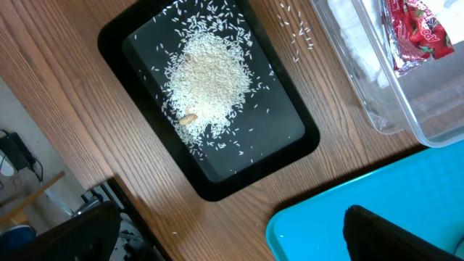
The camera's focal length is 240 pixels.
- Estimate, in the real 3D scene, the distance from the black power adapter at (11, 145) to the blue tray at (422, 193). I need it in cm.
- approx. 180.2 centimeters
